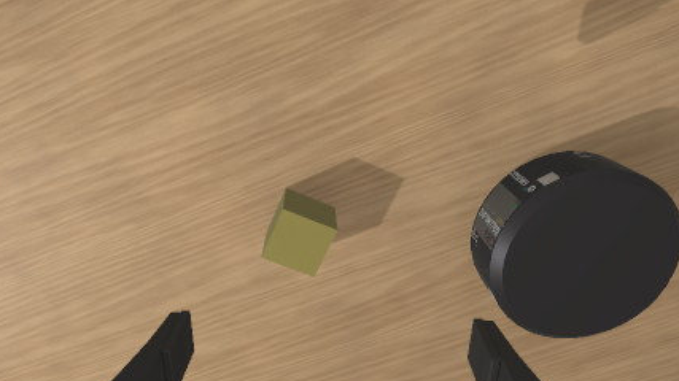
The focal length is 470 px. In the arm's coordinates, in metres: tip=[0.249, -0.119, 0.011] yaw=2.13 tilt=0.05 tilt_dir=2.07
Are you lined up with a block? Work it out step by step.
Block: at (299, 232)
Where the gripper would land: (322, 189)
Offset right in the picture ≈ -0.010 m
Offset up in the picture ≈ -0.010 m
Picture right, in the arm's axes = (cos(yaw), sin(yaw)) = (cos(2.13), sin(2.13)) = (-0.531, 0.848)
Picture up, in the arm's axes = (-sin(yaw), cos(yaw)) = (-0.848, -0.531)
Move = offset right · picture right + offset up · picture up = -0.010 · (-0.531, 0.848) + (-0.010) · (-0.848, -0.531) = (0.014, -0.003) m
Target = tip + move = (0.249, -0.119) + (0.014, -0.003) = (0.263, -0.122) m
Distance to move = √(0.014² + (-0.003)²) = 0.014 m
Lined up (within 0.02 m)? 0.014 < 0.02, so yes
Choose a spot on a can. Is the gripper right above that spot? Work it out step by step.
Can: at (576, 243)
Where the gripper would land: (322, 189)
Offset right in the picture ≈ 0.107 m
Offset up in the picture ≈ -0.012 m
Picture right, in the arm's axes = (cos(yaw), sin(yaw)) = (cos(2.13), sin(2.13)) = (-0.531, 0.848)
Picture up, in the arm's axes = (-sin(yaw), cos(yaw)) = (-0.848, -0.531)
Move = offset right · picture right + offset up · picture up = 0.107 · (-0.531, 0.848) + (-0.012) · (-0.848, -0.531) = (-0.047, 0.097) m
Target = tip + move = (0.249, -0.119) + (-0.047, 0.097) = (0.202, -0.022) m
Distance to move = √((-0.047)² + 0.097²) = 0.108 m
Lined up (within 0.02 m)? 0.108 ≥ 0.02, so no
